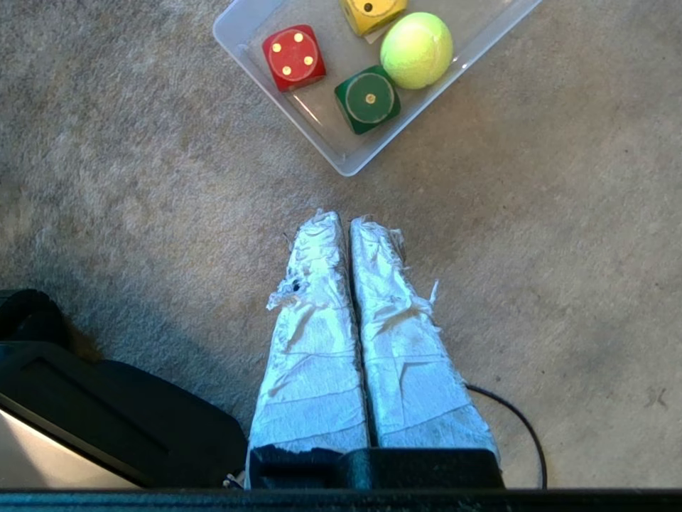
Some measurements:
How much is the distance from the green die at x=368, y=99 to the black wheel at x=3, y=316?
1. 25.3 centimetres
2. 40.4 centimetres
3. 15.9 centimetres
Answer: 2
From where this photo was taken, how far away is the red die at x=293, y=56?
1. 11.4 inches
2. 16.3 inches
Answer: 2
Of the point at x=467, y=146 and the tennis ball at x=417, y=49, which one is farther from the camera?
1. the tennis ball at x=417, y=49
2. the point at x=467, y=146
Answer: 2
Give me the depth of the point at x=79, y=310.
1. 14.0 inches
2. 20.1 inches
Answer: 2
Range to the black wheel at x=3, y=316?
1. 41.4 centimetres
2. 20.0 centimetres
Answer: 1
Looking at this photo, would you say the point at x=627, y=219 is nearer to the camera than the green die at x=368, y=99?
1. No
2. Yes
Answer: 1
